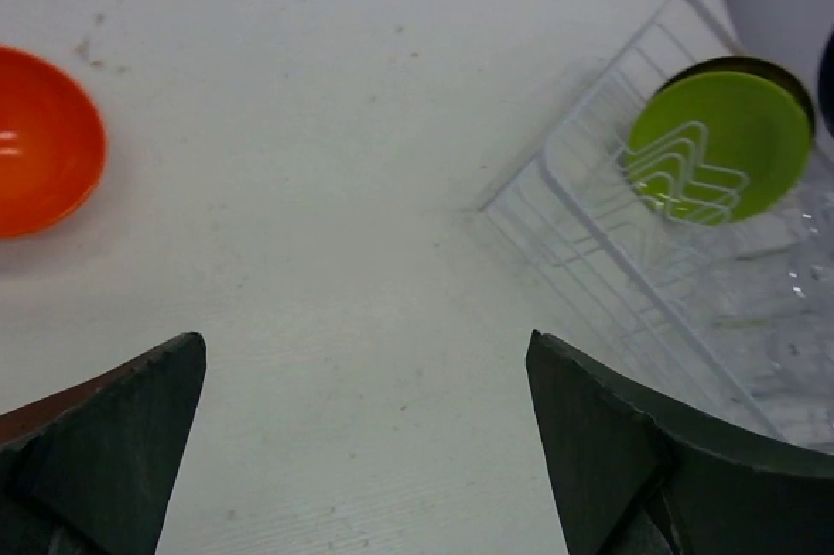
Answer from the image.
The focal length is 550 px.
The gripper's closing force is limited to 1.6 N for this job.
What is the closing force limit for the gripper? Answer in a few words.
1.6 N

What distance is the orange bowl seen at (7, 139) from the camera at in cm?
31.6

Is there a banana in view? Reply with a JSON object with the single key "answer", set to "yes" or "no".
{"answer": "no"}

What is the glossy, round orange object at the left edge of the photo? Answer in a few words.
An orange bowl

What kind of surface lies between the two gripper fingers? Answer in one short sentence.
It is a flat, white surface with small dark specks and marks.

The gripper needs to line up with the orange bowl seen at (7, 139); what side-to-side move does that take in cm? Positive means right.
-21.3

